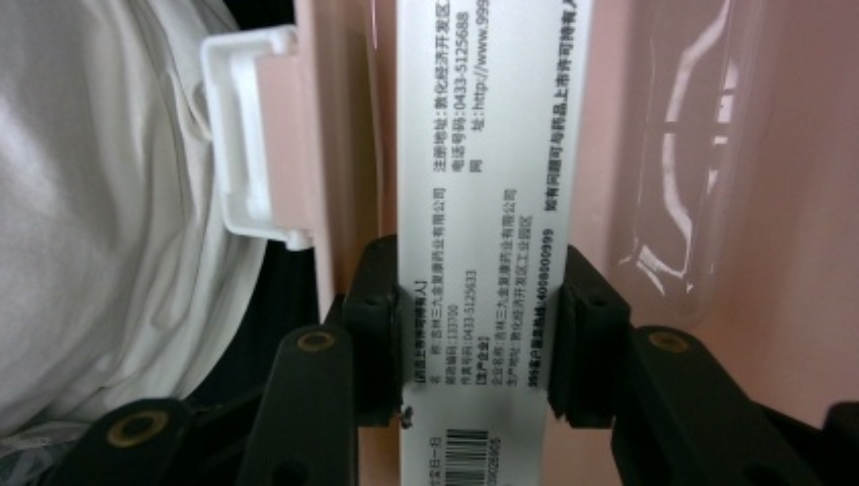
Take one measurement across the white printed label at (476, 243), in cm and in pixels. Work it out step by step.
Real size: about 2.5 cm
Endpoints: (400, 243), (566, 243)
Size in pixels = 566 - 400 = 166 px
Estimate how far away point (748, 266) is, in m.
0.191
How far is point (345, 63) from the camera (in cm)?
9.3
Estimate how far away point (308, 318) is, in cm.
31.8
